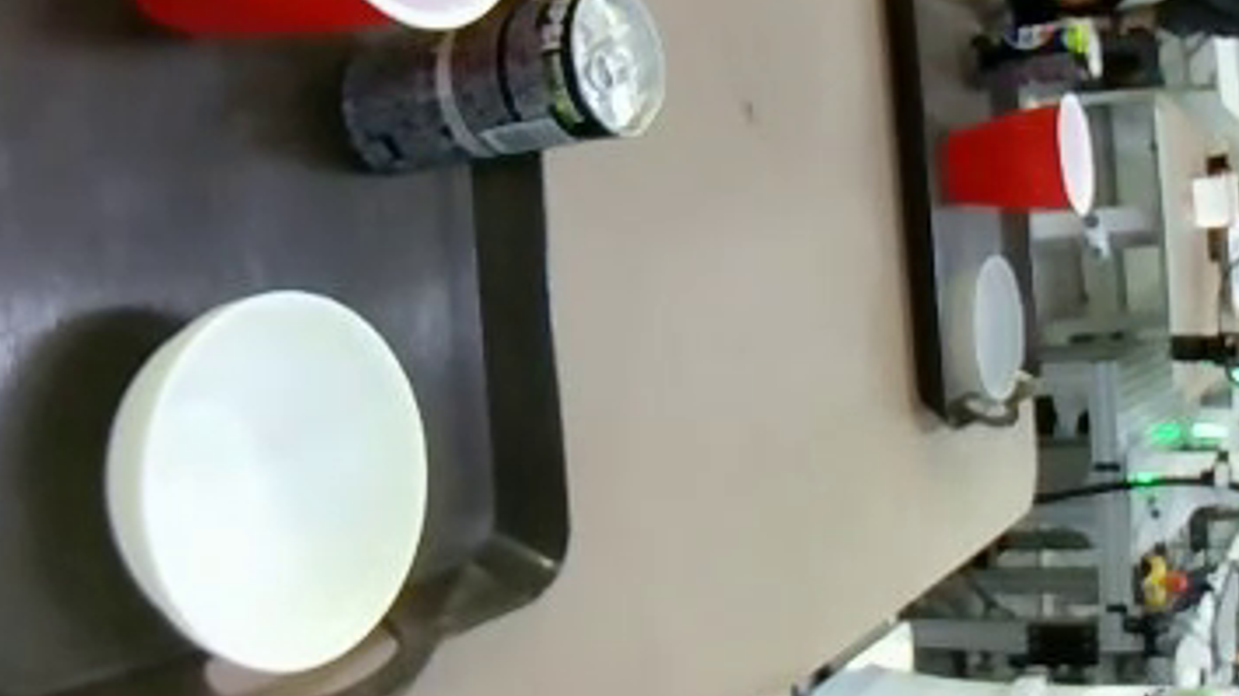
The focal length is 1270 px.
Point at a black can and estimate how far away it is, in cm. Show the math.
Pixel: (505, 75)
Opposite edges: (341, 107), (662, 52)
Size in pixels = √((662 - 341)² + (107 - 52)²) = 326 px
True size ≈ 12.6 cm
Depth = focal length · true size / size in pixels = 1270 · 12.6 / 326 = 49.1 cm
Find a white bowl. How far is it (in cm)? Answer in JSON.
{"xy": [271, 477], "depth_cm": 37.4}
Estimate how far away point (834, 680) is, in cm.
120.1
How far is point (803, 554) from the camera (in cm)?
84.3
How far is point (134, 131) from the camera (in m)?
0.39
